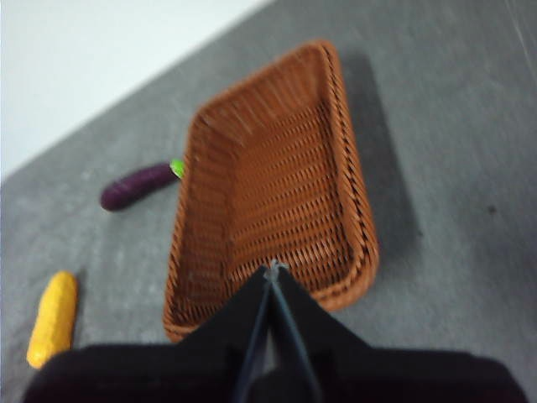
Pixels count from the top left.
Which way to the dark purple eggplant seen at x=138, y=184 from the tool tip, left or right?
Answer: To grasp the dark purple eggplant seen at x=138, y=184, the jaws have to slide left.
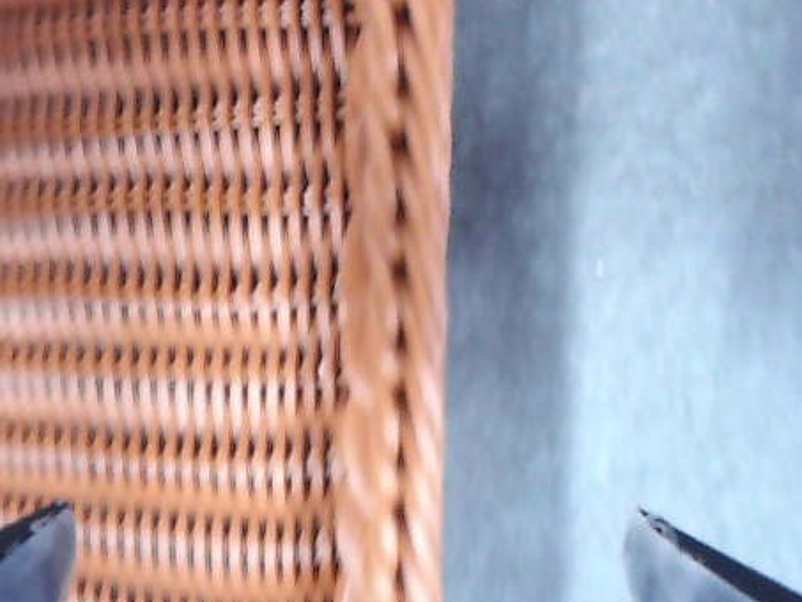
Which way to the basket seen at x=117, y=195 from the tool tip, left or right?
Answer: To grasp the basket seen at x=117, y=195, the jaws have to slide left.
